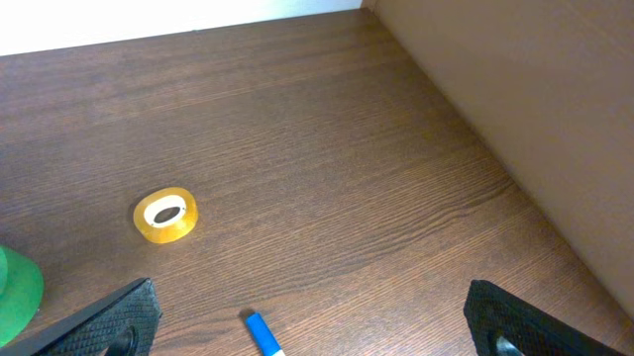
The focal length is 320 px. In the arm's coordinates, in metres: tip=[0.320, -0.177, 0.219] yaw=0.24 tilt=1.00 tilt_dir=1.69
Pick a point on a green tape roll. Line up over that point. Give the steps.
Green tape roll: at (21, 275)
Where the gripper would land: (269, 351)
Gap right in the image ≈ -0.206 m
Gap up in the image ≈ 0.049 m
Image right, in the arm's axes = (cos(yaw), sin(yaw)) = (cos(0.24), sin(0.24)) = (0.971, 0.238)
Image up, in the arm's axes = (-sin(yaw), cos(yaw)) = (-0.238, 0.971)
Move = gap right × image right + gap up × image up = -0.206 × (0.971, 0.238) + 0.049 × (-0.238, 0.971) = (-0.212, -0.001) m
Target = tip + move = (0.320, -0.177) + (-0.212, -0.001) = (0.108, -0.178) m
Distance to move = √((-0.212)² + (-0.001)²) = 0.212 m
Lined up to begin with (within 0.02 m)? 0.212 ≥ 0.02, so no
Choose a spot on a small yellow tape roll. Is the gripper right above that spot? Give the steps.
Small yellow tape roll: at (161, 231)
Where the gripper would land: (269, 351)
Gap right in the image ≈ -0.113 m
Gap up in the image ≈ 0.100 m
Image right, in the arm's axes = (cos(yaw), sin(yaw)) = (cos(0.24), sin(0.24)) = (0.971, 0.238)
Image up, in the arm's axes = (-sin(yaw), cos(yaw)) = (-0.238, 0.971)
Move = gap right × image right + gap up × image up = -0.113 × (0.971, 0.238) + 0.100 × (-0.238, 0.971) = (-0.134, 0.070) m
Target = tip + move = (0.320, -0.177) + (-0.134, 0.070) = (0.186, -0.107) m
Distance to move = √((-0.134)² + 0.070²) = 0.151 m
Lined up (within 0.02 m)? 0.151 ≥ 0.02, so no
